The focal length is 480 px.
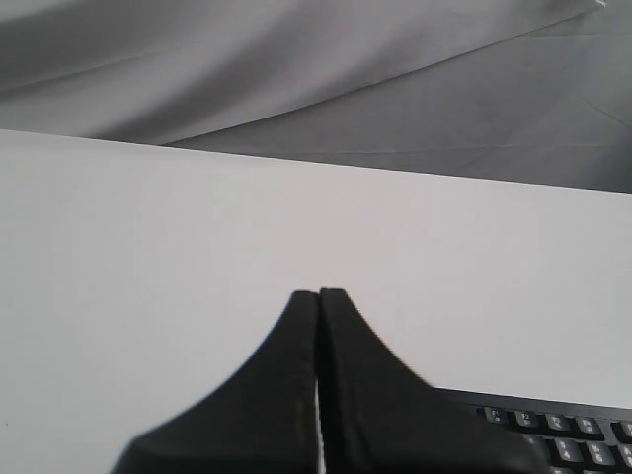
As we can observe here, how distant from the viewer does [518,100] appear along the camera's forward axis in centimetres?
101.4

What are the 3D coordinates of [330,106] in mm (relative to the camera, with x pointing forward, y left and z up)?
(1050, -35, 235)

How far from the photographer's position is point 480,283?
448mm

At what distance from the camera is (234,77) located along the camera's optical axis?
3.349 feet

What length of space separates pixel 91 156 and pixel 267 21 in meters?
0.499

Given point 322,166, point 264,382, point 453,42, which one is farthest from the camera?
point 453,42

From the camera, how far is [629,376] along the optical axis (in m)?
0.365

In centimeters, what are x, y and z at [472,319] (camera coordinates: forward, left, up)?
(40.7, -13.2, -8.7)

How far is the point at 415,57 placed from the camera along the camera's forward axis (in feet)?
3.202

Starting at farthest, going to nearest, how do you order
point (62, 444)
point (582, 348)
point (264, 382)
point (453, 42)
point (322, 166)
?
1. point (453, 42)
2. point (322, 166)
3. point (582, 348)
4. point (62, 444)
5. point (264, 382)

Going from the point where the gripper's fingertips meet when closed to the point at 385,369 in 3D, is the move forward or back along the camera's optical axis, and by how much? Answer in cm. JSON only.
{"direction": "back", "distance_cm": 4.2}

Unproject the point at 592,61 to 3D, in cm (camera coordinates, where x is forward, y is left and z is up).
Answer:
(95.8, -54.2, 29.9)

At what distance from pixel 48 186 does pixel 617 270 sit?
599 mm

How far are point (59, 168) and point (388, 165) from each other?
0.710 meters

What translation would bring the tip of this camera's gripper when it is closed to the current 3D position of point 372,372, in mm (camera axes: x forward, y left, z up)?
(-43, -7, 7)

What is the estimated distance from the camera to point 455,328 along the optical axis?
1.299 ft

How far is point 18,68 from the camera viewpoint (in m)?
0.984

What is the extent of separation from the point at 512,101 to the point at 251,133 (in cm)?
56.1

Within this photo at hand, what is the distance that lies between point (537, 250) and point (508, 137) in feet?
2.038

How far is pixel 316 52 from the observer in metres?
0.984

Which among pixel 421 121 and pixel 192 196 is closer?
pixel 192 196

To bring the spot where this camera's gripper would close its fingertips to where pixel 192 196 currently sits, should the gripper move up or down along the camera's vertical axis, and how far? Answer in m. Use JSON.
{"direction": "up", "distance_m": 0.053}

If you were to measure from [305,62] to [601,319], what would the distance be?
0.751 metres

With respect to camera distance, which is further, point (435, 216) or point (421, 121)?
point (421, 121)

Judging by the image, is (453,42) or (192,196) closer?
(192,196)

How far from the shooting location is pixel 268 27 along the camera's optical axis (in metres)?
0.960

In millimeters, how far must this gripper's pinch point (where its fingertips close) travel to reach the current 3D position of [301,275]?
327
